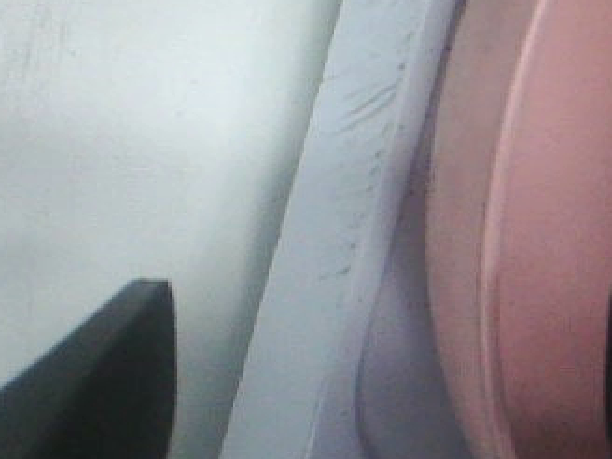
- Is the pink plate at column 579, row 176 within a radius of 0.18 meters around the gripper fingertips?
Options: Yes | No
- Yes
